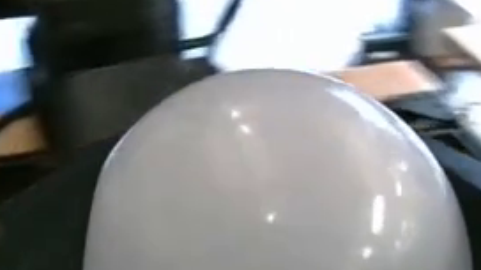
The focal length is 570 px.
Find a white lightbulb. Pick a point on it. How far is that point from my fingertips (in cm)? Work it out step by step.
Where the fingertips would meet: at (269, 159), depth ≈ 10.9 cm
White lightbulb: at (280, 253), depth ≈ 7.3 cm
Ahead = object depth - fingertip depth = 7.3 - 10.9 = -3.6 cm
Right of the fingertips ≈ -0.2 cm
Down from the fingertips ≈ 0.6 cm
Distance = √(ahead² + right² + down²) = √((-3.6)² + (-0.2)² + 0.6²) = 3.7 cm
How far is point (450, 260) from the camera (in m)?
0.076
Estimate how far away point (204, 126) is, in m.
0.082
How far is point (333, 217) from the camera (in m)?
0.074
